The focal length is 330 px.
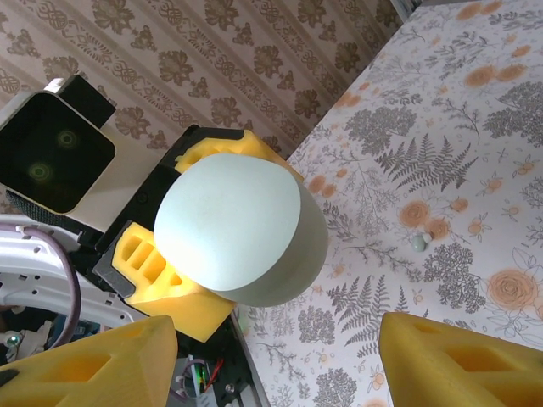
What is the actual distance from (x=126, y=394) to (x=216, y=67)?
70.2cm

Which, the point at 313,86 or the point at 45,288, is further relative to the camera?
the point at 313,86

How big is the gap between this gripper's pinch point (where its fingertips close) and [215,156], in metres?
0.06

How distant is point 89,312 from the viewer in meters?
0.43

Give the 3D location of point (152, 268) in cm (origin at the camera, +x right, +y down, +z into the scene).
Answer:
(-4.5, 2.4, 12.1)

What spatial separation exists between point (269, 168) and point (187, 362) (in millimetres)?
612

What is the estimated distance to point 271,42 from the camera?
0.70m

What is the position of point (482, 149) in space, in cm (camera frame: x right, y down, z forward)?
(26.9, -6.9, 42.4)

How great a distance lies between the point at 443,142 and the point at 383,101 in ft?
0.59

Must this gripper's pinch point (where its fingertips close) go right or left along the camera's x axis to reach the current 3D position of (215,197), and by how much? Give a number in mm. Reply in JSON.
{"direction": "left", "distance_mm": 18}

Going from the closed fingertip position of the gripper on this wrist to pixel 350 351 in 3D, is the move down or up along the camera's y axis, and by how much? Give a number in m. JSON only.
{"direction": "down", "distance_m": 0.147}

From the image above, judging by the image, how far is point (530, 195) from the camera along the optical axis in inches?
13.99

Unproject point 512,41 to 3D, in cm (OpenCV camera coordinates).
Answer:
(35.0, -23.8, 48.1)

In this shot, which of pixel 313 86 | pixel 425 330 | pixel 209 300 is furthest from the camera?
pixel 313 86

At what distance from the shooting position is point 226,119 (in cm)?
73.6

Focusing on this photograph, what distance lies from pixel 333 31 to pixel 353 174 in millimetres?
375

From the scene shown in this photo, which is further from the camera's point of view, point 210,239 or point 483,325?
point 483,325

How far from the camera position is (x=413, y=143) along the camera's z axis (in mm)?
512

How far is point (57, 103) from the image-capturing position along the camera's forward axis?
5.34 inches

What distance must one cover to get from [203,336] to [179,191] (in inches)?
2.09

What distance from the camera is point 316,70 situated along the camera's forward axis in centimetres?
76.3

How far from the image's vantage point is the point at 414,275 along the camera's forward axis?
15.74 inches

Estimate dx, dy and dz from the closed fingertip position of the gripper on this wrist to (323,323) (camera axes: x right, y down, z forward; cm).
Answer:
(6.7, 12.9, 36.0)

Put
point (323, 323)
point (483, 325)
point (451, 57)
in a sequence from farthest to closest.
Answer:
point (451, 57)
point (323, 323)
point (483, 325)

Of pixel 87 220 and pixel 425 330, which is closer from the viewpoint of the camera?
pixel 425 330

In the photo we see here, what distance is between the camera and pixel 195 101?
27.46 inches

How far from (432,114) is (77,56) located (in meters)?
0.62
